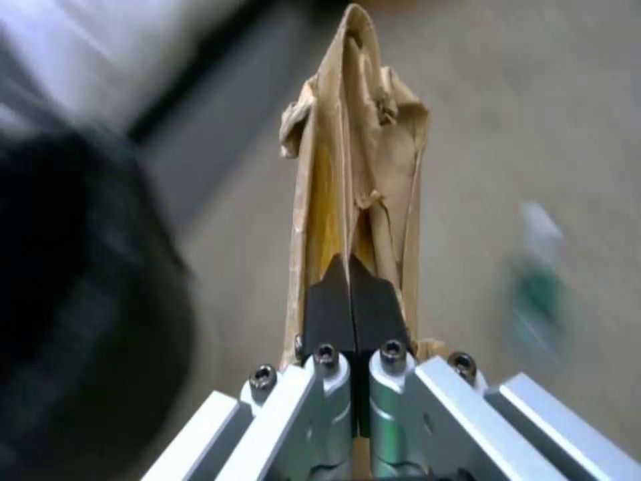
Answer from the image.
> From this vantage point, how far off is pixel [455, 131]?
a) 0.733 meters b) 1.180 meters c) 0.455 meters
a) 0.733 meters
> So how far away from us is the bag at [357, 174] in this picture?
a) 0.144 meters b) 0.220 meters
a) 0.144 meters
> What's the distance to pixel [465, 57] from the camera position?
a) 0.885 meters b) 1.870 meters
a) 0.885 meters
> Who is nearer to the camera, pixel [148, 84] or pixel [426, 228]?
a) pixel [426, 228] b) pixel [148, 84]
a) pixel [426, 228]
> Distance from camera: which is greater, pixel [214, 61] or pixel [469, 186]?
a) pixel [469, 186] b) pixel [214, 61]
b) pixel [214, 61]
> What's the z-distance of pixel [164, 41] from the camera?
a) 0.332 meters b) 0.716 meters
b) 0.716 meters
> Judging from the image, how far is pixel [214, 61] from the bag at [357, 174]?
a) 0.486 meters b) 0.867 meters
b) 0.867 meters
> Can you estimate how far pixel [465, 57] is from pixel [455, 131]?
a) 0.076 meters b) 0.258 meters c) 0.140 meters
b) 0.258 meters
